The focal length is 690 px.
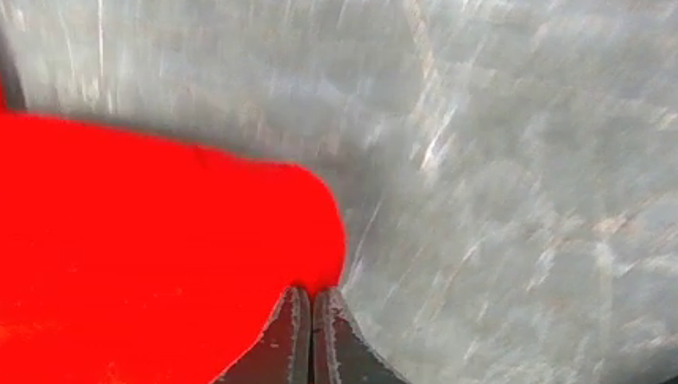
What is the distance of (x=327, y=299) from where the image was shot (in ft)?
0.437

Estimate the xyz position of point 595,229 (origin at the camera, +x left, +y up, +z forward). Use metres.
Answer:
(-0.073, -0.011, 0.198)

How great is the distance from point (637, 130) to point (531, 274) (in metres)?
0.050

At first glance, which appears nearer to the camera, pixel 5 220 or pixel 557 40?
pixel 5 220

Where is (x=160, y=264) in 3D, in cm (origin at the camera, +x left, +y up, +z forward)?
(4.5, -1.8, 17.1)

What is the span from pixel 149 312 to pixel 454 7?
0.377ft

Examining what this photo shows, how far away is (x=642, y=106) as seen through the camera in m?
0.194

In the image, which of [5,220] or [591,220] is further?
[591,220]

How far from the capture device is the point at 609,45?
0.192 meters

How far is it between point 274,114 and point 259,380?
0.108m

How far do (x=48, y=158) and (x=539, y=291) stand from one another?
139mm

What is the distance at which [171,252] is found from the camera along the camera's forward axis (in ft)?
0.560

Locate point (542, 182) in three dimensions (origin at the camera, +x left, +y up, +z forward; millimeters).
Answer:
(-58, 3, 195)

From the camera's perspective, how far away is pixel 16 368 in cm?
17.0

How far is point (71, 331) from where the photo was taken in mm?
170

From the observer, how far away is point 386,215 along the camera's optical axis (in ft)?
0.636

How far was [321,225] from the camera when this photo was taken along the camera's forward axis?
18.0 centimetres

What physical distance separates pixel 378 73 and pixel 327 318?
0.089 metres

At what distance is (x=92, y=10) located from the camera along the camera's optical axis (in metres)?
0.183

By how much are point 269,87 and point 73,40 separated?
5.4 cm

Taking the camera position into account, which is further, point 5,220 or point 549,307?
point 549,307
